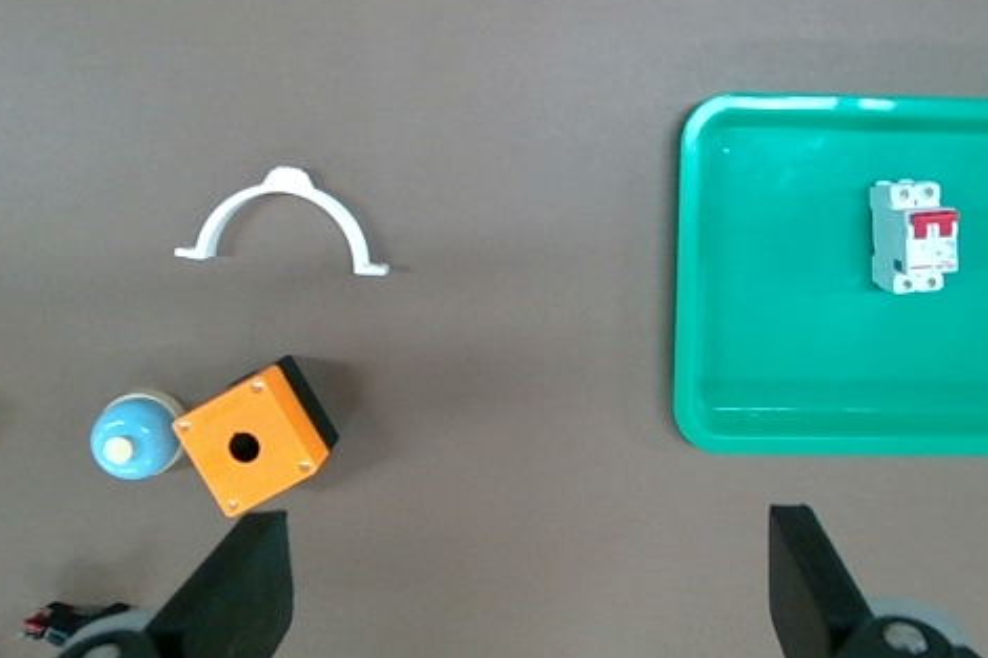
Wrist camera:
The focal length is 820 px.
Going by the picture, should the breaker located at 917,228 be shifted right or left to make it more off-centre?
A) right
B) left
A)
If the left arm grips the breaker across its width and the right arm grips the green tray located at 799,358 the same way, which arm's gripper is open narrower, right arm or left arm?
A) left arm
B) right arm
A)
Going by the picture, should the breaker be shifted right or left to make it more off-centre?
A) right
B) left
A)
